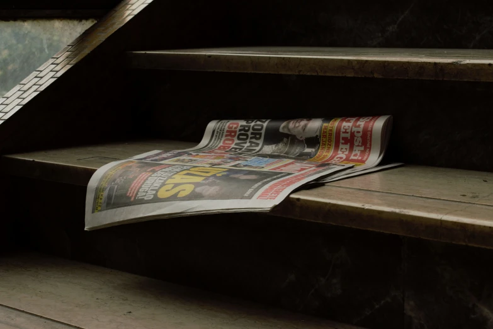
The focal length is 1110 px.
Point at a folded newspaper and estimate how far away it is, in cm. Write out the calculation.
Pixel: (234, 169)
Opposite edges: (85, 202), (388, 133)
Apparent size = √((388 - 85)² + (202 - 133)²) = 311 px
Real size ≈ 46.0 cm
Distance from the camera = focal length · real size / apparent size = 1110 · 46.0 / 311 = 164.2 cm
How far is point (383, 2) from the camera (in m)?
1.99
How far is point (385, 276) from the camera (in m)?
1.54
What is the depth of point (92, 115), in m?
1.97
